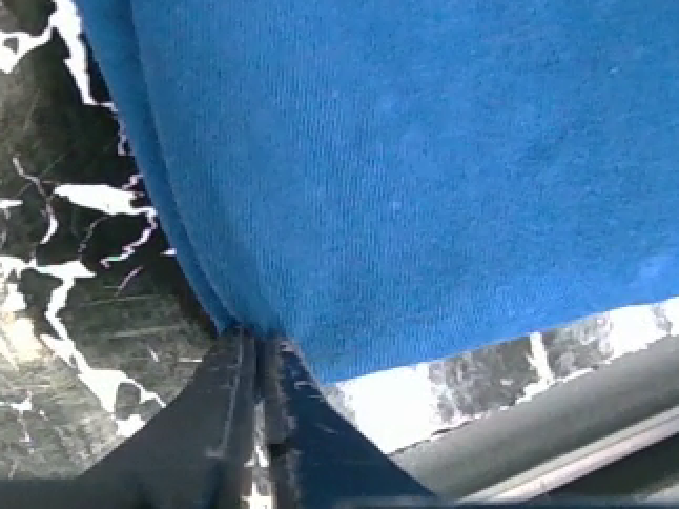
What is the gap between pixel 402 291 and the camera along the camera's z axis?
0.149m

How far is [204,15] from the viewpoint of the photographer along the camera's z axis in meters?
0.123

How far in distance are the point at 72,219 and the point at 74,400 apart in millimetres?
36

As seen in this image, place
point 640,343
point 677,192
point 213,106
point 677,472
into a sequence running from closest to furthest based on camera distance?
point 213,106 < point 677,192 < point 640,343 < point 677,472

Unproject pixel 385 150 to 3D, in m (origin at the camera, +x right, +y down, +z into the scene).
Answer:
(0.008, -0.017, 0.139)

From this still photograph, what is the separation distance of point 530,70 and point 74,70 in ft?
0.244

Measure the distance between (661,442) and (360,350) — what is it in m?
0.097

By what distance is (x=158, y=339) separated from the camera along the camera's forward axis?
0.148 m

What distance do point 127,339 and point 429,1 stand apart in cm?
7.8

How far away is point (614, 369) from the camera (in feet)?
0.617

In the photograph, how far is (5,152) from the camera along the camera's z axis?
0.125 meters

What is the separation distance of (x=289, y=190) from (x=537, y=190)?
4.4 cm

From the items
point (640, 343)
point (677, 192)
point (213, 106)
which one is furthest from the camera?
point (640, 343)

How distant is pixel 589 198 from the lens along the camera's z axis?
0.492 ft

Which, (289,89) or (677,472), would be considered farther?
(677,472)

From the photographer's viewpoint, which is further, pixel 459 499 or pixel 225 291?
pixel 459 499

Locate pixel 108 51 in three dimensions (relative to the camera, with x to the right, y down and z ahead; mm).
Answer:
(-35, -31, 121)

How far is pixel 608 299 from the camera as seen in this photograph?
162 millimetres

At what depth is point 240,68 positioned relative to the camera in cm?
12.8

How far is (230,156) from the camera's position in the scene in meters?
0.133

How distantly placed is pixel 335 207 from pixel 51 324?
5.4cm

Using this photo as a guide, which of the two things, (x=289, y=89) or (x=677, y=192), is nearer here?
(x=289, y=89)

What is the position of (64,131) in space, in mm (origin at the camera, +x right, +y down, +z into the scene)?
(-44, -20, 127)
